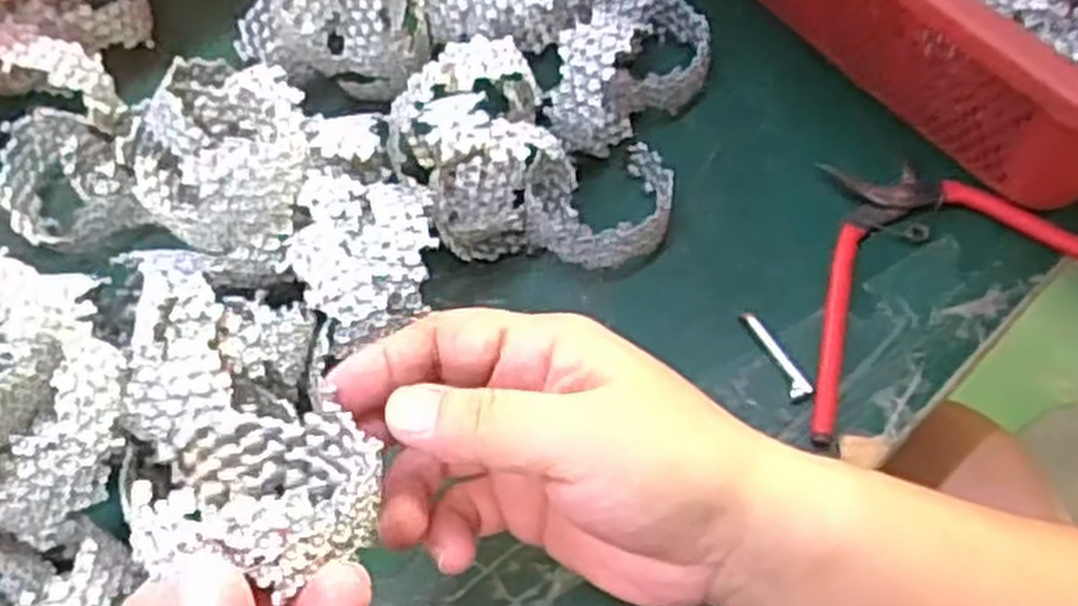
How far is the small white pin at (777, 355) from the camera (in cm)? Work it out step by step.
Edges: (750, 312), (805, 398)
Physical span: about 4.1 cm
Span in pixels = sqrt((805 - 750)^2 + (398 - 312)^2) = 102 px
Focal length: about 930 px
Distance from the camera = focal length * physical span / span in pixels = 930 * 4.1 / 102 = 37.4 cm
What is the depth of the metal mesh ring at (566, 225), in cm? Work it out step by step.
Edges: (523, 203), (673, 203)
Physical span: about 6.4 cm
Span in pixels = 673 - 523 = 150 px
Distance from the camera = focal length * physical span / span in pixels = 930 * 6.4 / 150 = 39.7 cm
